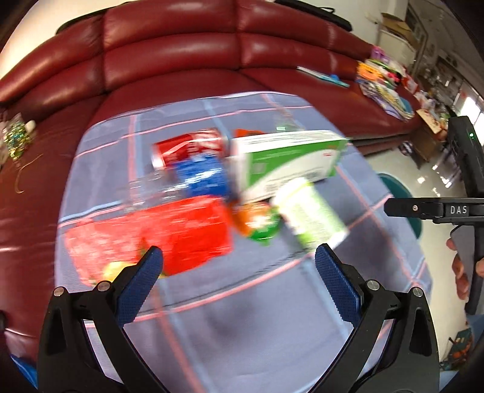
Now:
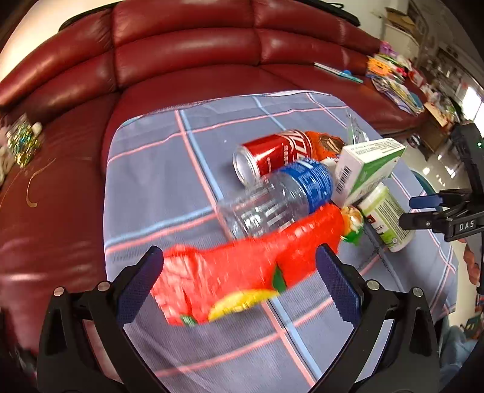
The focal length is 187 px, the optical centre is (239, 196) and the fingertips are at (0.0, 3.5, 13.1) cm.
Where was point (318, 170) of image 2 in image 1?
[209, 162]
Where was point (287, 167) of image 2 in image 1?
[182, 161]
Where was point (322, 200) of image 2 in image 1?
[205, 192]
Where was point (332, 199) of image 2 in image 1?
[230, 193]
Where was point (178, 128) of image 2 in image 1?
[127, 131]
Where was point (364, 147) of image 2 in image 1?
[267, 137]
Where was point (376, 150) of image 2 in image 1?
[285, 140]
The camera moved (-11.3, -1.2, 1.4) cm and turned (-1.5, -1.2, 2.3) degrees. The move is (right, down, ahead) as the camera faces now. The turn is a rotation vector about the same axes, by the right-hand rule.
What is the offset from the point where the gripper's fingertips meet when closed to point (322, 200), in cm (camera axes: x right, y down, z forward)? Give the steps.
Match in image 1: (205, 192)
Lens distortion: small
With the camera's turn undone = (205, 192) rotated by (1.5, 1.2, -2.3) degrees = (209, 188)
Shift in x = 209 - 322 = -113 px
Pixels from centre = 209 - 239 = -30 px
Depth = (focal length * move right - pixels from centre * move ahead) / shift = (187 * (-11.3) - (-30) * 1.4) / (-113) = (-2113.1 - (-42)) / (-113) = -2071.1 / (-113) = 18.3 cm
Right of the camera ~ 8.7 cm
Down from the camera ~ 0.5 cm
From the fingertips = (right, down, depth) - fingertips = (8.7, 0.5, 18.3) - (0.0, 3.5, 13.1) = (8.7, -3.0, 5.2) cm
Between the fingers? no
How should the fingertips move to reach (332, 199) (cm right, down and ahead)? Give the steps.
Match in image 1: (230, 193)
Lens distortion: too large to triangulate
Estimated depth ~ 20.6 cm
Right of the camera ~ 11.3 cm
Down from the camera ~ 0.4 cm
From the fingertips = (right, down, depth) - fingertips = (11.3, 0.4, 20.6) - (0.0, 3.5, 13.1) = (11.3, -3.1, 7.5) cm
Between the fingers? no
